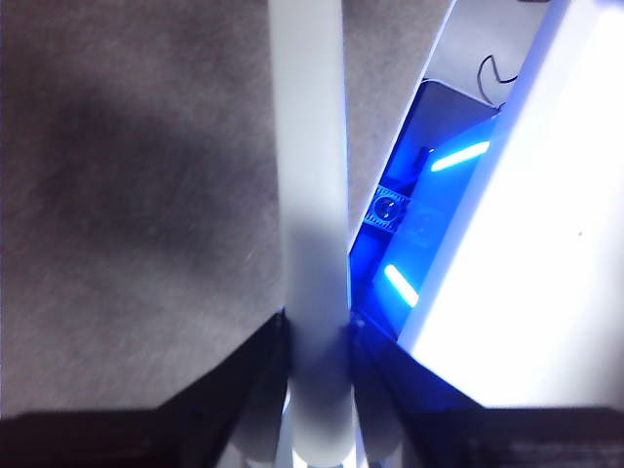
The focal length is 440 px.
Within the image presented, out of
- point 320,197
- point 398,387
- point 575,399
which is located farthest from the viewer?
point 575,399

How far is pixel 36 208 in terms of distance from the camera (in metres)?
0.198

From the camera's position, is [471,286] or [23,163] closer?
[23,163]

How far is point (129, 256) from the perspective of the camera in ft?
0.672

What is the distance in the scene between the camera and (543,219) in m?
0.229

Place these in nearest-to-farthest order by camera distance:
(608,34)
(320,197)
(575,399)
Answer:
(320,197), (608,34), (575,399)

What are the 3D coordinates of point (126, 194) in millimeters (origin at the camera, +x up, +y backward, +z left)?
(18, -202, 88)

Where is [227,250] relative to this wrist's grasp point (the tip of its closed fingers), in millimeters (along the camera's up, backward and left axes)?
(20, -76, 43)

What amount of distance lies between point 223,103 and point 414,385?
159 millimetres

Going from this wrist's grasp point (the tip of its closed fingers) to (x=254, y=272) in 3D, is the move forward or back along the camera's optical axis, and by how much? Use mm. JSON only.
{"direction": "forward", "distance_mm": 79}

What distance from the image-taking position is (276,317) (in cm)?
12.3

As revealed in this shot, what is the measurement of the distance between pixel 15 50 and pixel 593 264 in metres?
0.296

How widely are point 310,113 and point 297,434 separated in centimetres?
8.3

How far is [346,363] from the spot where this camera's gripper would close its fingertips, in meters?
0.020

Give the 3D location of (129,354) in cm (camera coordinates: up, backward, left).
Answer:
(-5.6, -20.9, 8.9)

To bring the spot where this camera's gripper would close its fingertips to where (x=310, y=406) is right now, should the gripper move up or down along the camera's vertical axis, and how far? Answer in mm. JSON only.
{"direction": "down", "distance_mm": 18}

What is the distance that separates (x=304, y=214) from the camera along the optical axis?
0.110 metres

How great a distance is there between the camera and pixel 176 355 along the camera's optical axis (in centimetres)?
21.2

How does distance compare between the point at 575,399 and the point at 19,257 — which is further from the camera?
the point at 575,399

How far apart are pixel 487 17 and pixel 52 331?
103.2 centimetres

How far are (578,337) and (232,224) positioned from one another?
0.194 m

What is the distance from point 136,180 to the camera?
20.2 cm

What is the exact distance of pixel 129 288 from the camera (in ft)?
0.676

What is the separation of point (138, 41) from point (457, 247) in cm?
17.9

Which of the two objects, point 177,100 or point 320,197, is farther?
point 177,100

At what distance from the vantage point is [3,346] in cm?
20.3

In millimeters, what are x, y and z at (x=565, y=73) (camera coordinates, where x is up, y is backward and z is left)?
(80, -221, -122)
